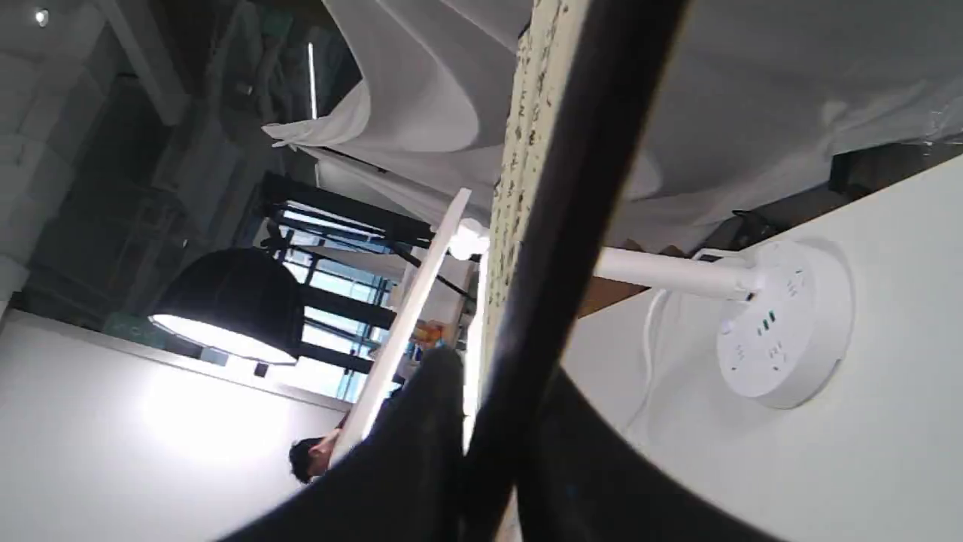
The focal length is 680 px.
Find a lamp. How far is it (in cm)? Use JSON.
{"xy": [229, 307], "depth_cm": 342.1}
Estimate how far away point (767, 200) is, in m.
2.206
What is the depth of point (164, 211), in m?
5.345
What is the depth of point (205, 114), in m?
5.665
